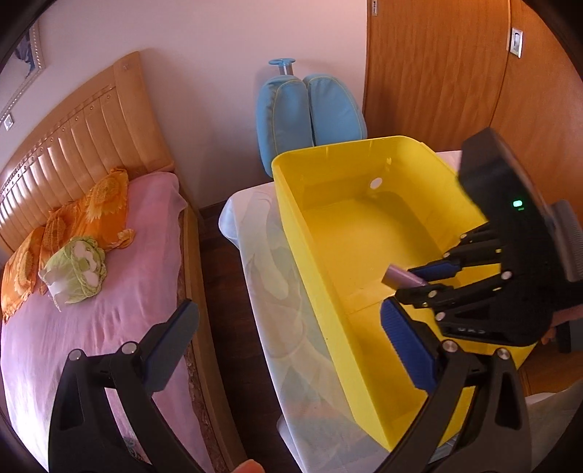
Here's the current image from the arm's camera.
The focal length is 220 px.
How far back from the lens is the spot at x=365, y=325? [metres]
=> Measured from the camera, the spot at x=365, y=325 is 0.246 metres away.
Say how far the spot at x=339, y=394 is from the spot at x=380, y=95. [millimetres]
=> Measured in 3D, the distance from the spot at x=339, y=394 to the spot at x=380, y=95 is 1203 millimetres.
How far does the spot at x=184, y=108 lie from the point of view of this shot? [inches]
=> From the lens, the spot at x=184, y=108 is about 31.8 inches away.
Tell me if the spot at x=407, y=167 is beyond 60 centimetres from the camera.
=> no
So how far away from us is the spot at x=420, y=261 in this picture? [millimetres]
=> The camera is separated from the spot at x=420, y=261 by 288 millimetres.
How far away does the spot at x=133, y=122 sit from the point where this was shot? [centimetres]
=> In this image, the depth of the spot at x=133, y=122 is roughly 66.5 centimetres.
